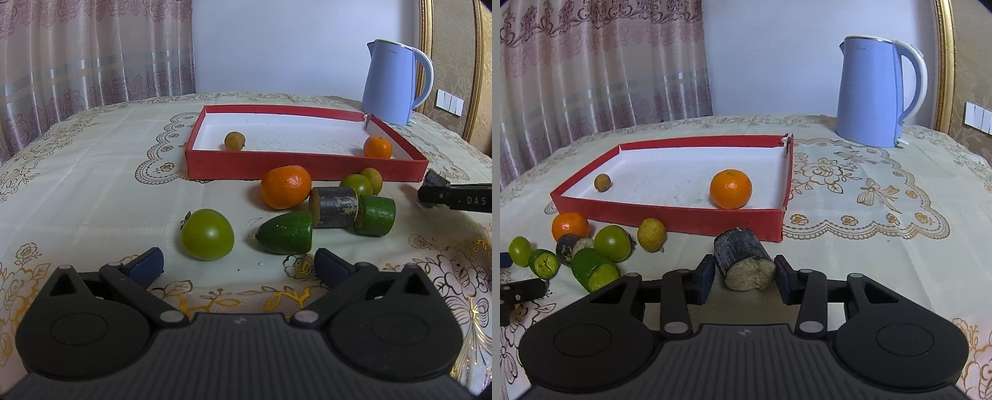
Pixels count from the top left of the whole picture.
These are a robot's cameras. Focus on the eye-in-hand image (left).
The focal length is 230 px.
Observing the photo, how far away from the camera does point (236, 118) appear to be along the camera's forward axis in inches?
14.94

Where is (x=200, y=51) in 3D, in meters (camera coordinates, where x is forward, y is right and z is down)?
(1.151, -0.238, -0.846)

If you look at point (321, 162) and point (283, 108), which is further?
point (283, 108)

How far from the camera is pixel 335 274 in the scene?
0.106m

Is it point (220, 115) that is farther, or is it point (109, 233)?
point (220, 115)

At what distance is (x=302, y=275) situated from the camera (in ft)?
0.473

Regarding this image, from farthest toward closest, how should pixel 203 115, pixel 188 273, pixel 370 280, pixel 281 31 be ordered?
1. pixel 281 31
2. pixel 203 115
3. pixel 188 273
4. pixel 370 280

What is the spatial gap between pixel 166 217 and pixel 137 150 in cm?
16.9

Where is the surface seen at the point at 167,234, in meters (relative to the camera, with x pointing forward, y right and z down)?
(0.175, -0.058, 0.031)

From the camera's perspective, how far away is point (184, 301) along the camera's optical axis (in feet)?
0.412

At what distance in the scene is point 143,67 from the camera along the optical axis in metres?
0.903

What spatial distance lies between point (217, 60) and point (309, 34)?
539mm

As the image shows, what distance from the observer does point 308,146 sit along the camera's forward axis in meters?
0.318

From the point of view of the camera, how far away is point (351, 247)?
0.163m

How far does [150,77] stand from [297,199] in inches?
44.76

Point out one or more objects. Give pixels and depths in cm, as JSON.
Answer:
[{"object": "green tomato", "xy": [206, 234], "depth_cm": 14.1}]

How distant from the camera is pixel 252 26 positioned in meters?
0.981

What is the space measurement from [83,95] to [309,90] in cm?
107.6
